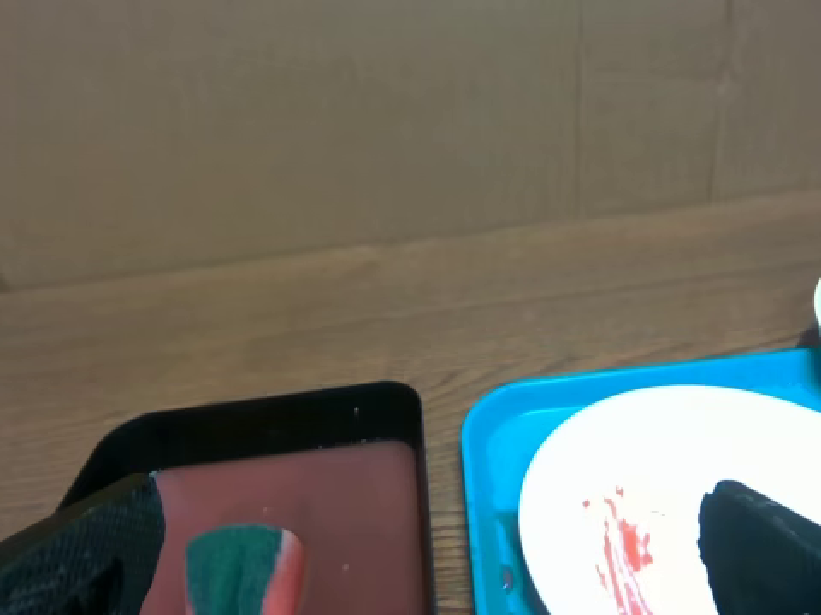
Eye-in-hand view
Input: Sharing only one half of the picture, right or left, which half would mostly leave out the white plate seen at (661, 441)?
a) right
b) left
Output: b
Input: In which direction, left or right, would the white plate seen at (661, 441) travel across the frame if it were brought toward the middle?
a) right
b) left
Output: b
